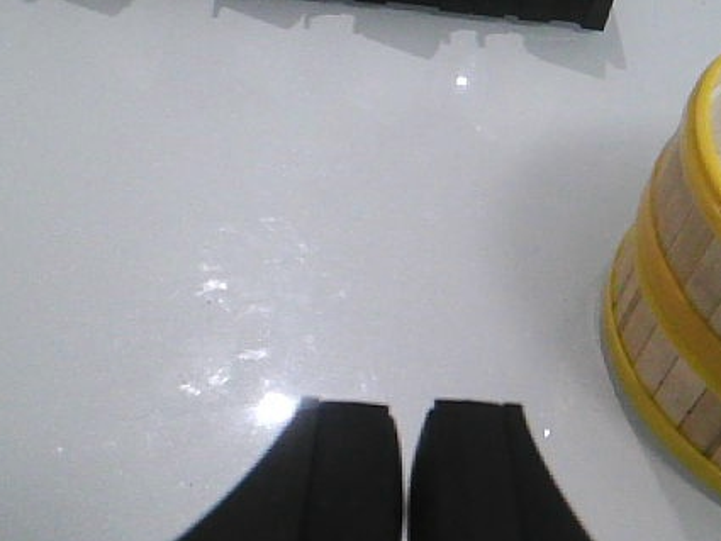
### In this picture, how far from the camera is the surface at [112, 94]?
517 mm.

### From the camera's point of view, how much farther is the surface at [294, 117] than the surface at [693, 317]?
178 mm.

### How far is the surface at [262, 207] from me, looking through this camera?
466 mm.

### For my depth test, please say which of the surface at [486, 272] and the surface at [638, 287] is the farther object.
The surface at [486, 272].

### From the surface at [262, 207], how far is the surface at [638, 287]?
207 mm.

